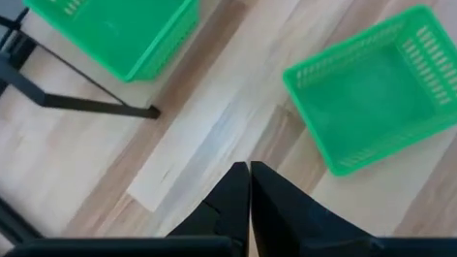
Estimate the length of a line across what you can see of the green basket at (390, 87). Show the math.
Actual size ~ 11.2 cm
Edges: (360, 33), (412, 142)
Size in the image = sqrt((412 - 360)**2 + (142 - 33)**2) = 121 px
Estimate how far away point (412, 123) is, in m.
0.333
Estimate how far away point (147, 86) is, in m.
0.343
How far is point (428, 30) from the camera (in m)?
0.299
